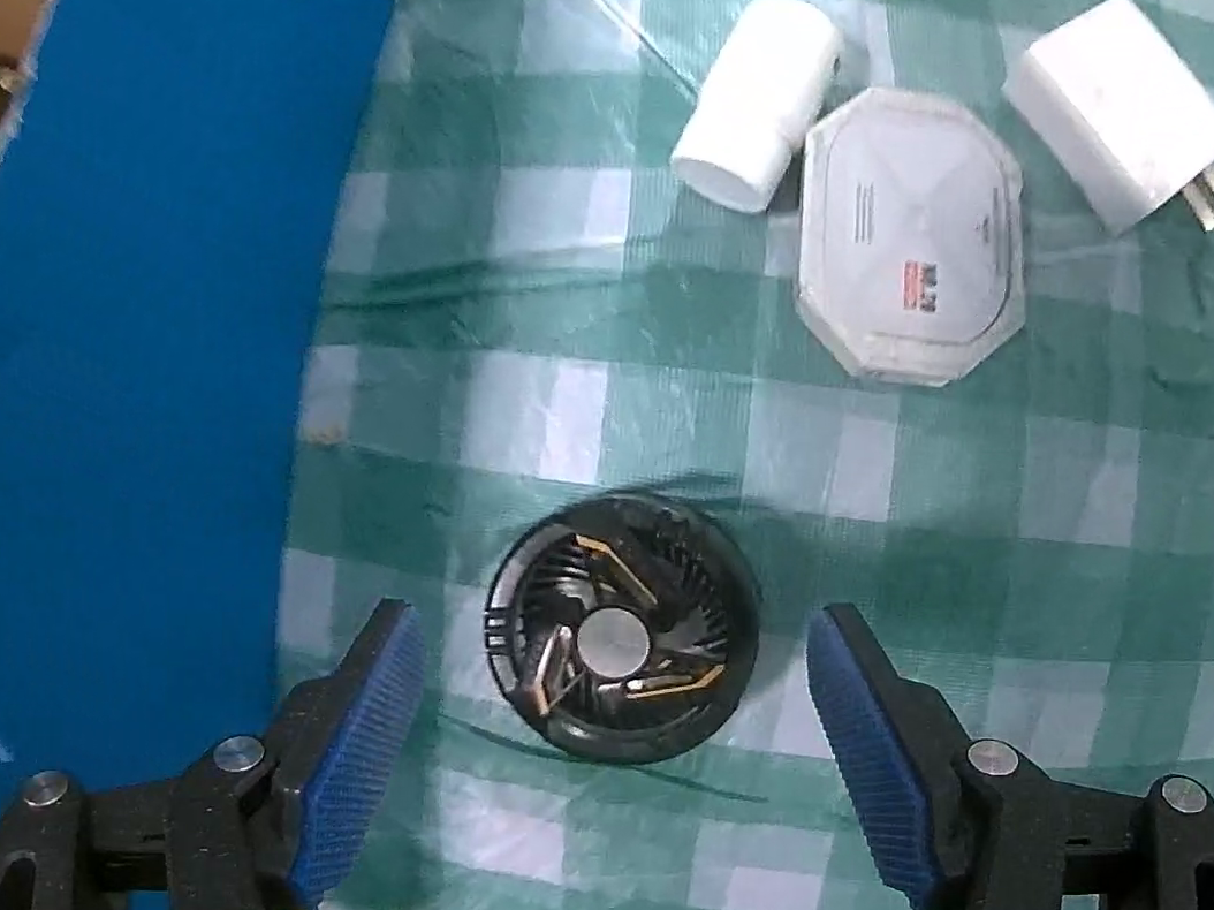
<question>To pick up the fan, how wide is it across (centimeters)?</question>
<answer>Roughly 5.8 centimetres</answer>
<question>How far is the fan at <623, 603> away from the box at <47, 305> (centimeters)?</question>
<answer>Roughly 12.5 centimetres</answer>
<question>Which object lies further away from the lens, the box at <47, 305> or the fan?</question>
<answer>The fan</answer>
